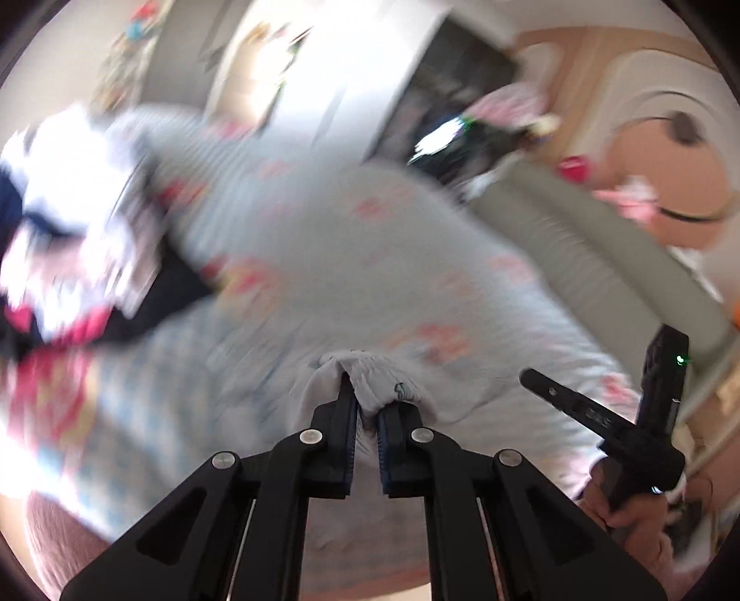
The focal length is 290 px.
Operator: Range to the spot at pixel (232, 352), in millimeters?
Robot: 311 millimeters.
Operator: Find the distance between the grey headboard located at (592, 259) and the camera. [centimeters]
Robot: 81.1 centimeters.
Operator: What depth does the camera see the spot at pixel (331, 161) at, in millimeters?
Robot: 1025 millimeters.
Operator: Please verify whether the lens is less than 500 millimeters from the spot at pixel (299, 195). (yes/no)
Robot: No.
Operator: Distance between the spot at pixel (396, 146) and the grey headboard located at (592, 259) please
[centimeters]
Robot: 165.4 centimeters.
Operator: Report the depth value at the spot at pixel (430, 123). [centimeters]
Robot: 182.5 centimeters.
